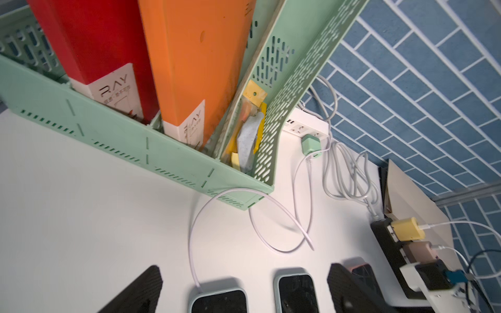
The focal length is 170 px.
Question: In gripper coordinates, how is the phone at (x=296, y=297) offset from the fingertips? Answer in metres. No need to be exact.
Answer: 0.08 metres right, 0.20 metres down, 0.09 metres forward

Question: Is it an upward or downward move in the gripper's image to point at the green rack at (x=42, y=99)?
Answer: Up

Question: Would the gripper still be short of the power strip at (x=303, y=124) after advancing 0.2 metres in the direction it points?
Answer: Yes

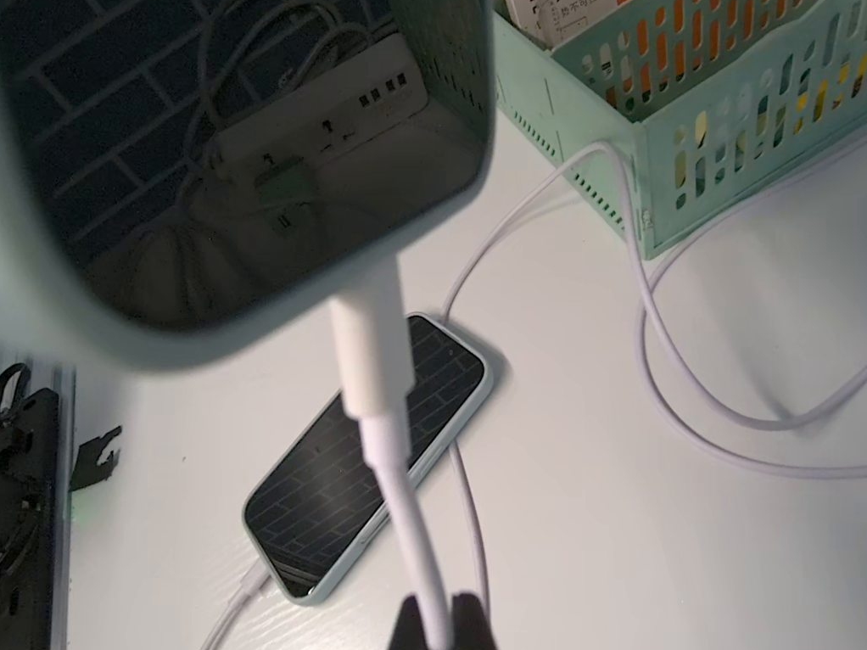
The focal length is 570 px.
Question: Would the gripper still be short of the phone at (x=314, y=514) after advancing 0.1 metres in the direction it points?
Answer: Yes

